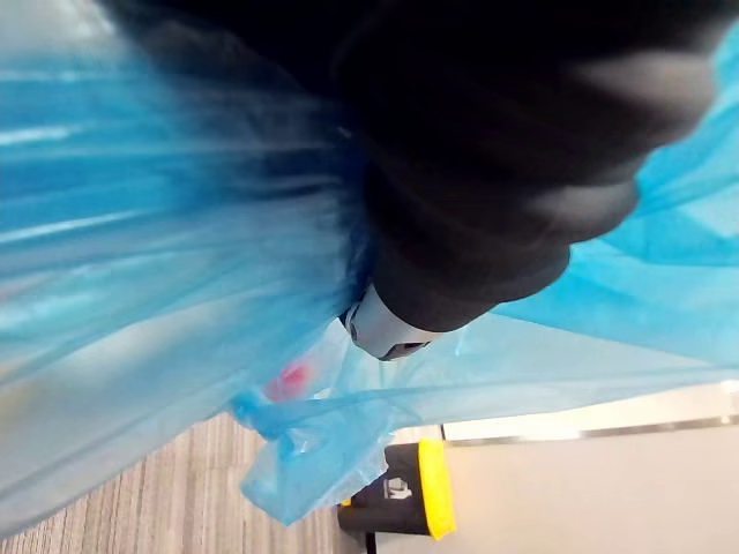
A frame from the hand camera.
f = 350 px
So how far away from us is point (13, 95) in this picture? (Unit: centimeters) Around 6.6 cm.
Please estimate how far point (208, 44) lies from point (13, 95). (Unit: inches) Around 1.5 in.
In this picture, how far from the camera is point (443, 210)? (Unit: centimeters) Around 7.2 cm.
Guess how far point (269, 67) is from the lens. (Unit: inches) Around 3.5 in.
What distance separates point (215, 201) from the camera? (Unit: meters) Around 0.096 m.
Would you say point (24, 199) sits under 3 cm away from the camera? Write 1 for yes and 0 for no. 0
